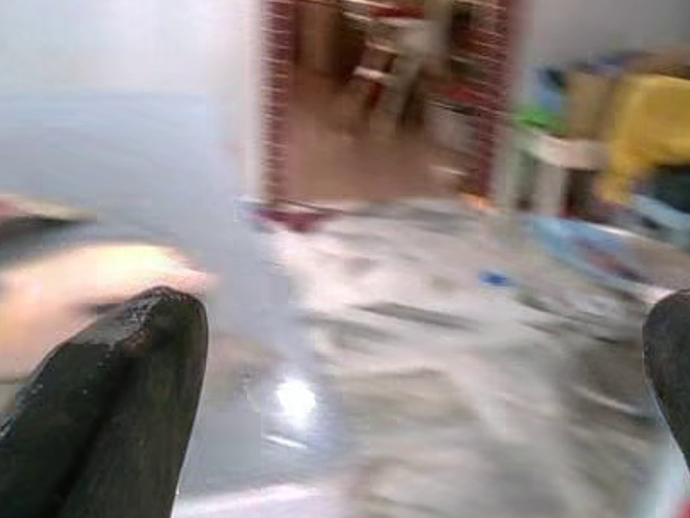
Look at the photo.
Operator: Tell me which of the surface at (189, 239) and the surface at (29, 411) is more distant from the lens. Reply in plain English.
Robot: the surface at (189, 239)
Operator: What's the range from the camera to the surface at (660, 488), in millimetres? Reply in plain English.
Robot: The camera is 847 millimeters from the surface at (660, 488).
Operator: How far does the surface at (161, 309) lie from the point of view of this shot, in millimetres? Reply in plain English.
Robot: Depth: 93 millimeters.
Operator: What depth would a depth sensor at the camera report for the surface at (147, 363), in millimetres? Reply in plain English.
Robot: Somewhere near 78 millimeters.
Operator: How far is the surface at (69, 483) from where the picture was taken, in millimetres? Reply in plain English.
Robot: Roughly 58 millimeters.
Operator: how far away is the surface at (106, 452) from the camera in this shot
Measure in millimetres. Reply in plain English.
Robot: Somewhere near 65 millimeters.
